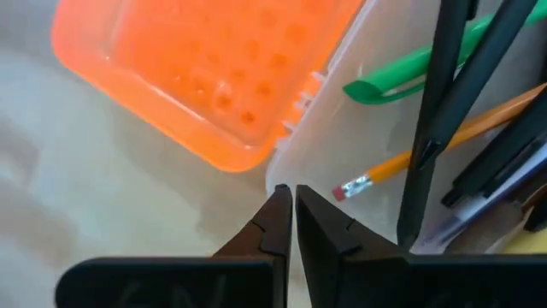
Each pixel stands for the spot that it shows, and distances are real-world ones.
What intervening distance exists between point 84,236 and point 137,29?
14.2 cm

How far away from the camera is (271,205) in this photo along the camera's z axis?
3.34 inches

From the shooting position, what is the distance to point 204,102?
157mm

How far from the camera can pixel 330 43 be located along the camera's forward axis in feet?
0.454

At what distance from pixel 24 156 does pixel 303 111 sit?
0.201 meters

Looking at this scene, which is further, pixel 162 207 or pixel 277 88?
pixel 162 207

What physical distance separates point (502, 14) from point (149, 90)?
16.9 cm

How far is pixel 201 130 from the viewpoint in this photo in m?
0.157

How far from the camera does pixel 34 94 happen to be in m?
0.189

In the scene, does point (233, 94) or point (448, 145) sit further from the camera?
point (233, 94)

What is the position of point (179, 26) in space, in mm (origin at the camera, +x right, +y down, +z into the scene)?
(-52, -72, 156)

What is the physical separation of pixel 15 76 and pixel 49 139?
0.050 meters

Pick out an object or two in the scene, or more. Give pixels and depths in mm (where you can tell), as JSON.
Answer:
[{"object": "clear tray", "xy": [385, 145]}, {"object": "green pen", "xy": [411, 73], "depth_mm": 131}, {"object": "orange pencil", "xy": [391, 166], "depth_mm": 135}]

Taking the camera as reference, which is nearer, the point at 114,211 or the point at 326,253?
the point at 326,253

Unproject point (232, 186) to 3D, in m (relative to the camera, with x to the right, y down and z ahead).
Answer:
(-0.023, 0.019, 0.162)

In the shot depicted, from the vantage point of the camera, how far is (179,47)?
15.6 cm

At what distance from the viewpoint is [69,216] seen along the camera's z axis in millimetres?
191

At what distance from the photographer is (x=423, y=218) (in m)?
0.137
